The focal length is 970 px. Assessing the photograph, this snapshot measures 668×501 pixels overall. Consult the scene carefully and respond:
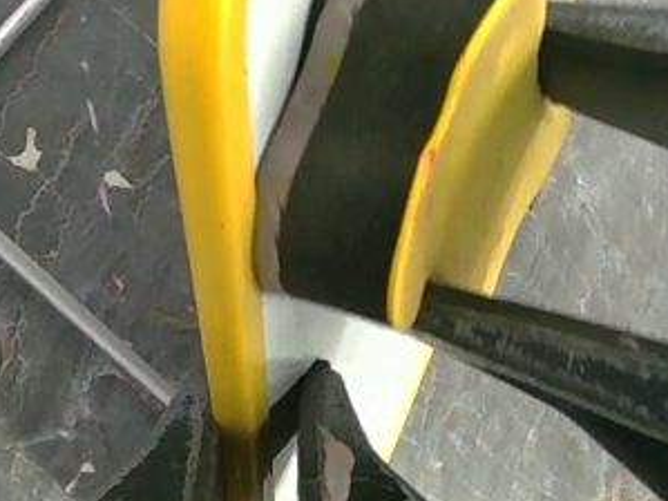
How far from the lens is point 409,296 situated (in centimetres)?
9.5

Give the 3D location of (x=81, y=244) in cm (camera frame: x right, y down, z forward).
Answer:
(-6.2, -0.1, 23.2)

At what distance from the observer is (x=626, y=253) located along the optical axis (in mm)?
435

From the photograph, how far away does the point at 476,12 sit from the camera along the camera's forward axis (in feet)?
0.28

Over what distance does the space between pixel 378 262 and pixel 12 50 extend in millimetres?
169

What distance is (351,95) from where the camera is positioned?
0.285 ft

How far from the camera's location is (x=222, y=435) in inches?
4.43

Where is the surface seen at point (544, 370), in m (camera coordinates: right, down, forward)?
(0.020, 0.012, 0.094)

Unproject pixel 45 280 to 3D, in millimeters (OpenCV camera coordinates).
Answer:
(-68, 7, 222)

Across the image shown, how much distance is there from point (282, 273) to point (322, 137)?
1.5 centimetres

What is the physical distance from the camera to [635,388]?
90 millimetres

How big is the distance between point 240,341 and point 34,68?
15.7cm

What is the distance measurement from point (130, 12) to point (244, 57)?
0.19 meters

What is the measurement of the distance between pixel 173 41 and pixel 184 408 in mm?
61

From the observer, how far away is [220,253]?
91mm

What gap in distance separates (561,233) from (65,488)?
0.803 ft

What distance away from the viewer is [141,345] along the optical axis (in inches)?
9.42

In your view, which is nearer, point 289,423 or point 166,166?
point 289,423

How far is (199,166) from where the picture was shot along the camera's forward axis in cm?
8.3
